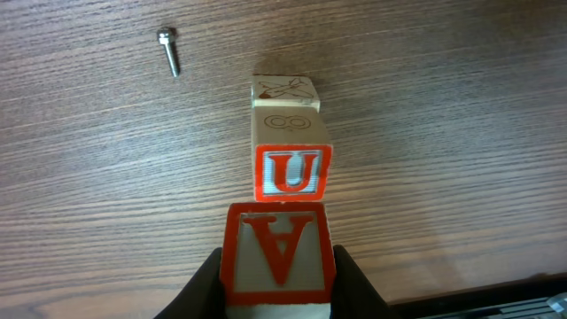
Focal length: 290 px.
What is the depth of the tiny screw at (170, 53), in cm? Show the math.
Actual size ≈ 2.2 cm
Endpoints: (164, 28), (176, 76)
Apparent size = √((176 − 164)² + (76 − 28)²) = 49 px
Distance = focal length × actual size ÷ apparent size = 290 × 2.2 ÷ 49 = 13.0 cm
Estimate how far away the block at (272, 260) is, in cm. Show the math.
Actual size ≈ 3.1 cm
Endpoints: (221, 260), (333, 260)
Apparent size = 333 − 221 = 112 px
Distance = focal length × actual size ÷ apparent size = 290 × 3.1 ÷ 112 = 8.0 cm
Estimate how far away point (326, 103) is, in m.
0.166
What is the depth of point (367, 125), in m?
0.178
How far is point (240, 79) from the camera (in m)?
0.151
